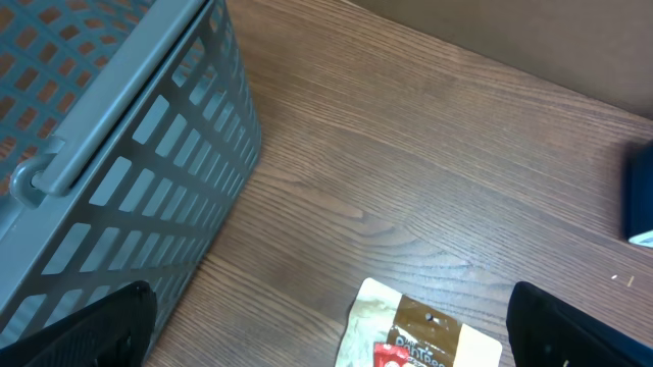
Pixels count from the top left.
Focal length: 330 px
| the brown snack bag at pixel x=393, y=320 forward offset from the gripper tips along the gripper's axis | 7 inches. |
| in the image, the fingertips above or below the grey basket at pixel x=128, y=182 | Below. |
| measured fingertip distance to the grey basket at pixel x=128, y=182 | 6 inches. |
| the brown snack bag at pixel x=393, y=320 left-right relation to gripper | Right. |
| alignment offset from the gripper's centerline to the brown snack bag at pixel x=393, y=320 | 3 inches right, 8 inches down. |
